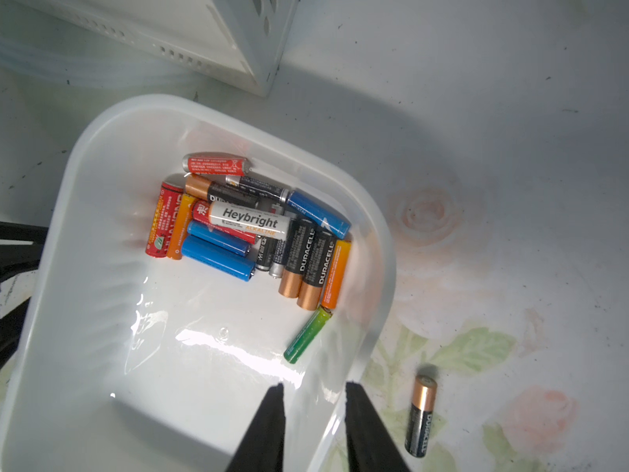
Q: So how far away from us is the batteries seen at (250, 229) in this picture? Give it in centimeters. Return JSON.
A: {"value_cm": 16.3}
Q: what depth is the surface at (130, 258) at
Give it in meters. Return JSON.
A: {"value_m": 0.178}
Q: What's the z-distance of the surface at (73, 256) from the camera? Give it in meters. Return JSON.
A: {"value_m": 0.136}
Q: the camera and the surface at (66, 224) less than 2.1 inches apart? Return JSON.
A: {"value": false}
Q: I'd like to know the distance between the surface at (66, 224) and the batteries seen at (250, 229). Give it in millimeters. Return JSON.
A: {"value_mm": 90}
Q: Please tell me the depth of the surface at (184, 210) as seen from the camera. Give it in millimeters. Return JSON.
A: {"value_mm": 177}
